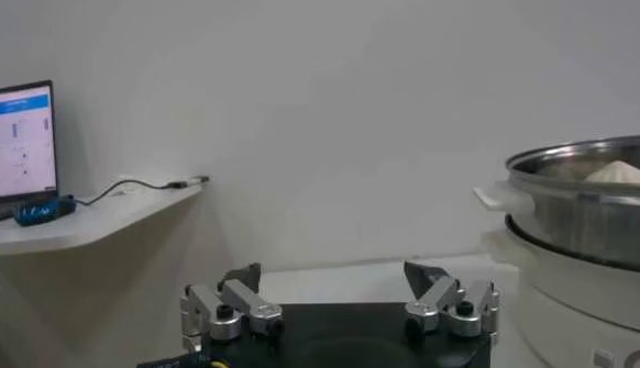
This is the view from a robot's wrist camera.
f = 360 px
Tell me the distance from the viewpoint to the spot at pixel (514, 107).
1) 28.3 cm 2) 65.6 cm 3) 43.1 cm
2
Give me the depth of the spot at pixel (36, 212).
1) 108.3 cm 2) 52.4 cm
2
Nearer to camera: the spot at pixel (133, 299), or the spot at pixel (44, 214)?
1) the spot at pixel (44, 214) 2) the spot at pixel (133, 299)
1
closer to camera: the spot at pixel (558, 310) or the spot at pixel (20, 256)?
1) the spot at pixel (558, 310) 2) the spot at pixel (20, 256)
1
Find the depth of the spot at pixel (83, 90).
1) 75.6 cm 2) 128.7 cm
1
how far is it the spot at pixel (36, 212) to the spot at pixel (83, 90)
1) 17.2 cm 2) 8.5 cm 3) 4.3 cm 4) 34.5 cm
4
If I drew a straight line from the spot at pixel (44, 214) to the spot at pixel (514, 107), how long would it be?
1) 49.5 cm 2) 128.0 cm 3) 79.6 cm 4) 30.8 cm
3
